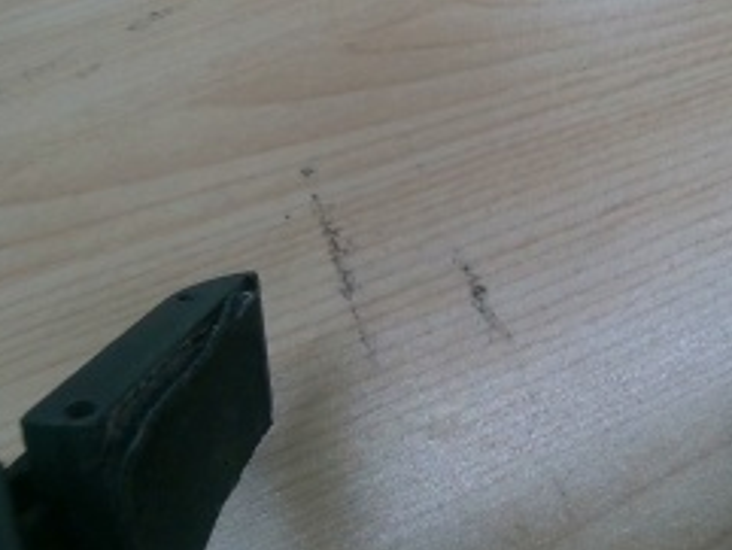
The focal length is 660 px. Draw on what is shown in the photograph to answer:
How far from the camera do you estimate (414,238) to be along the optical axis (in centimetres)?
12.3

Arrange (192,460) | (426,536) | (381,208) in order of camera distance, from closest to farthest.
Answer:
(192,460) < (426,536) < (381,208)

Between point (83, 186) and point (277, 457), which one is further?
point (83, 186)

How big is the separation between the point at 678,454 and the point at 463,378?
3.7 centimetres

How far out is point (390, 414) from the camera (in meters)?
0.111

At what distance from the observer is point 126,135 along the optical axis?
0.145 m

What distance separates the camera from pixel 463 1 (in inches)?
5.68

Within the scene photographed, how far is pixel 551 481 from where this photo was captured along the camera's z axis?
101 millimetres

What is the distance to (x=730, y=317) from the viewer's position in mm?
105

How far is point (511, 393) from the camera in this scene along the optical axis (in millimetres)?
108

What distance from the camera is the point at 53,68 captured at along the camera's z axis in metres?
0.157

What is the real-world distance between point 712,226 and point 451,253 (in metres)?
0.048

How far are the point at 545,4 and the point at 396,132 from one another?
4.5 cm

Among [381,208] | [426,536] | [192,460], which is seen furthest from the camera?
[381,208]

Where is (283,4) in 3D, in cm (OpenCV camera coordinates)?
(-1.8, -6.1, 15.3)

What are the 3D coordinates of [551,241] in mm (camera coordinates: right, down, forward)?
(34, -6, 117)

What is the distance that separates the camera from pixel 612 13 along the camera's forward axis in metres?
0.135

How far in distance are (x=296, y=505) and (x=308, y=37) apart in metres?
0.097

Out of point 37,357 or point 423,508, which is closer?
point 423,508

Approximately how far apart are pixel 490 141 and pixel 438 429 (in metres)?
0.057

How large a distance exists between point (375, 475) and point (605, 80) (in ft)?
0.292

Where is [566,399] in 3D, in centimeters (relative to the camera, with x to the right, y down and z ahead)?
(3.3, 2.1, 10.5)

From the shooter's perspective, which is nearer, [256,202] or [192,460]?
[192,460]
